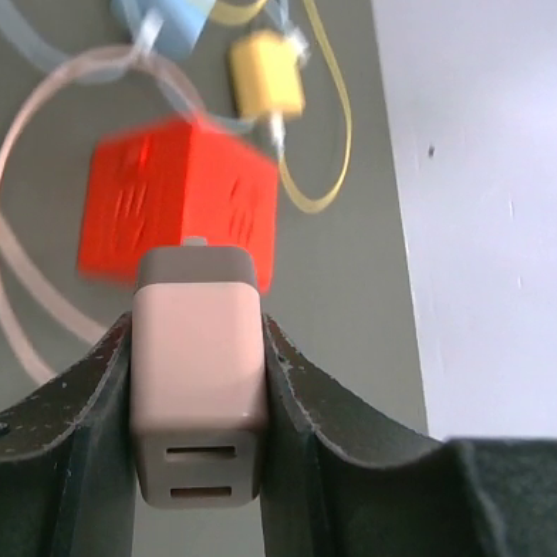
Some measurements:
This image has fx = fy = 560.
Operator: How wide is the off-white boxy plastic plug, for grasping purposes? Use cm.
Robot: 2.6 cm
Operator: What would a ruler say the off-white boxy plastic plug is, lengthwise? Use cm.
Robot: 5.8 cm
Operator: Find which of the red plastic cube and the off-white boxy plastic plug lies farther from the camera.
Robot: the red plastic cube
